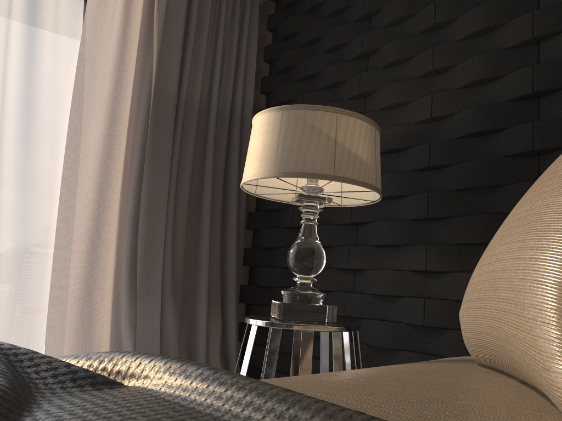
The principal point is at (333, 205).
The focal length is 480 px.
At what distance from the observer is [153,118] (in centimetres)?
237

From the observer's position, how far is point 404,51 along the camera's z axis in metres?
2.05

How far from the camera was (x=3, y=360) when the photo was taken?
32 centimetres

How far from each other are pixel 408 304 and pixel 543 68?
3.13 feet

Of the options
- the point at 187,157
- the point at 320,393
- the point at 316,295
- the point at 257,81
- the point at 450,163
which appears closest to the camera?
the point at 320,393

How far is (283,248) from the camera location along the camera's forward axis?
7.93 ft

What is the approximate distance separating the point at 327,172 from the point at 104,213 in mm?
1218

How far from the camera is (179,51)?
2455mm

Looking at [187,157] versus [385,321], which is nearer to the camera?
[385,321]

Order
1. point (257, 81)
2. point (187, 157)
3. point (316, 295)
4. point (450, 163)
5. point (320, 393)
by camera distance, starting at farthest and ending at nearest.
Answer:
point (257, 81)
point (187, 157)
point (450, 163)
point (316, 295)
point (320, 393)

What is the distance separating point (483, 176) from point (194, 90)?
1630 mm

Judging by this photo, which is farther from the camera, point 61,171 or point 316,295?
point 61,171

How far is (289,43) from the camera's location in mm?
2737

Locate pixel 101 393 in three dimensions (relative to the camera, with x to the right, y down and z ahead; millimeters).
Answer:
(-147, 119, 305)

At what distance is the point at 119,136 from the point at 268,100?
2.99 ft

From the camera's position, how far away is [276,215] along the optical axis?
2551 millimetres

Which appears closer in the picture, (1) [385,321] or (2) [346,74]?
(1) [385,321]

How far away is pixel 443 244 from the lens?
5.77 ft

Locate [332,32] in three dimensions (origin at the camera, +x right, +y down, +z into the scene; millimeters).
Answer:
(-8, -868, 2410)

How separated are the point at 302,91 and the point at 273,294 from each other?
1071 millimetres

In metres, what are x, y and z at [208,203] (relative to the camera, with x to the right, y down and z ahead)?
(-0.64, -0.01, 2.47)

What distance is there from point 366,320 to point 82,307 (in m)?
1.20

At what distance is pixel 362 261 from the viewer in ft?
6.65
